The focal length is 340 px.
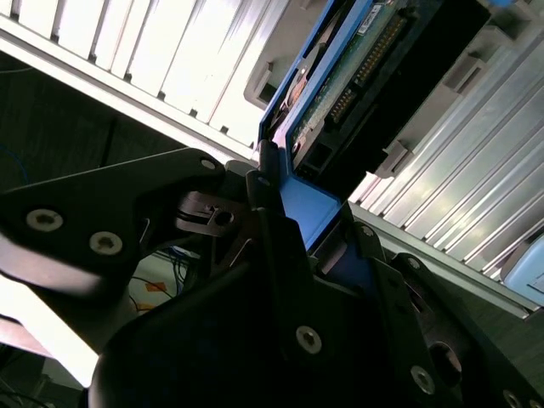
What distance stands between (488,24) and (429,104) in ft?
0.286

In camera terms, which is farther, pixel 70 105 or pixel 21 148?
pixel 21 148

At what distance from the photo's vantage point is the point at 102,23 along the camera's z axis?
343 millimetres

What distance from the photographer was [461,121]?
39.1 cm

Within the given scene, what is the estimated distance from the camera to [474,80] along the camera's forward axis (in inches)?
13.32

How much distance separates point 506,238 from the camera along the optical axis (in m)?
0.476

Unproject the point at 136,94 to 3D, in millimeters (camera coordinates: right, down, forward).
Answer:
(-153, -122, 380)

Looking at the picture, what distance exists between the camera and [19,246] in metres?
0.063

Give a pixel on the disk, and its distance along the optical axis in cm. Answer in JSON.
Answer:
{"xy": [357, 76], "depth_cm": 12.2}

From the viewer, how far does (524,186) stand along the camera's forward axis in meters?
0.433

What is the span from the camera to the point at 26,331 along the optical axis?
0.249 ft

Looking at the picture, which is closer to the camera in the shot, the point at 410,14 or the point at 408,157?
the point at 410,14

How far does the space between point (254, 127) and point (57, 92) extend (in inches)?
43.63

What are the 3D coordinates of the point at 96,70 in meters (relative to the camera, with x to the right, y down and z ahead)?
(-0.192, -0.144, 0.365)

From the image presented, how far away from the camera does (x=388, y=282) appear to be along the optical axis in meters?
0.095

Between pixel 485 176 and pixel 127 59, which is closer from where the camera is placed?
pixel 127 59

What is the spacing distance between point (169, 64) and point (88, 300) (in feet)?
1.141

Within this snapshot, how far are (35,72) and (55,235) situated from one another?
1393 mm
